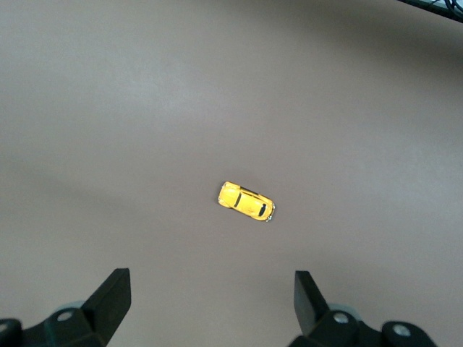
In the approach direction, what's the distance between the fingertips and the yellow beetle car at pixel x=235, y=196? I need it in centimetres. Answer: roughly 36.0 centimetres
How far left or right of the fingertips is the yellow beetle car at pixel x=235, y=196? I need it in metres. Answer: 0.018 metres to the right
